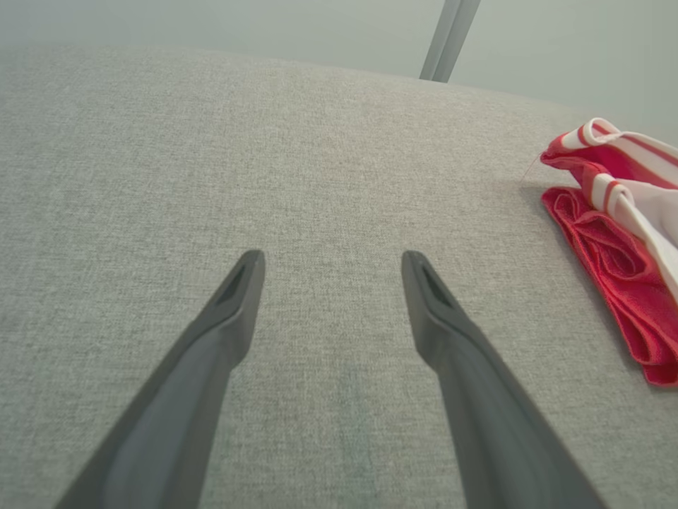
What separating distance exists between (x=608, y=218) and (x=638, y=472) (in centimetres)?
12.0

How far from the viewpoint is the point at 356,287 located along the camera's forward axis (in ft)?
0.525

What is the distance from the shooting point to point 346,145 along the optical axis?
0.232 m

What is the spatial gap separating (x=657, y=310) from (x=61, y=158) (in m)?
0.315

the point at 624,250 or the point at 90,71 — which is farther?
the point at 90,71

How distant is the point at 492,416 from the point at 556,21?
0.844 metres

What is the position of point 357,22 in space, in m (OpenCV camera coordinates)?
(0.033, -0.410, 0.600)

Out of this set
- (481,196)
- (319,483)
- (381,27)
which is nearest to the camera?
(319,483)

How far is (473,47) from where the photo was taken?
0.671m

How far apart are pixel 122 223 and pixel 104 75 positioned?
0.166m

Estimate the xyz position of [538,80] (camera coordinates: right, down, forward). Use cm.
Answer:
(43.2, -37.6, 74.7)

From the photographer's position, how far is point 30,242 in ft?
0.469

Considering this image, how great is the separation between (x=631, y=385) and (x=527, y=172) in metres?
0.152

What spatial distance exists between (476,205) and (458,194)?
0.013 metres

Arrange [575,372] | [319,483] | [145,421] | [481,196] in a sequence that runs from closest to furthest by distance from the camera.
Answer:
[145,421] < [319,483] < [575,372] < [481,196]

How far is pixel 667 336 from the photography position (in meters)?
0.157

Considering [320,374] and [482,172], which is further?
[482,172]

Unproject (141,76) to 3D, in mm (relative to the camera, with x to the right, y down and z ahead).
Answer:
(-151, -136, 252)

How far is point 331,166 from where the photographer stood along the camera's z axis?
8.41 inches

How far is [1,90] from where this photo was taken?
0.703 feet

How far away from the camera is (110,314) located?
131 millimetres

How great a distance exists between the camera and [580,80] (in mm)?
758

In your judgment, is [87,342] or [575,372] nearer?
[87,342]
